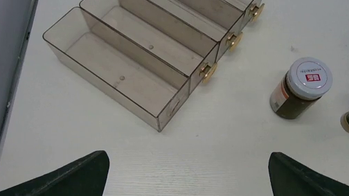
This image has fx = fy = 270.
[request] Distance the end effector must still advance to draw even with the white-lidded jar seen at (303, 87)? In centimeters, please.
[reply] around 18.9 centimeters
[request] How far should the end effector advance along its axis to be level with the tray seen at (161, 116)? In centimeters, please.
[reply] around 17.0 centimeters
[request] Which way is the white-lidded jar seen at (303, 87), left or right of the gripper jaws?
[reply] right
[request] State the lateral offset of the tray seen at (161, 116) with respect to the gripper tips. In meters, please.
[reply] left: 0.047 meters
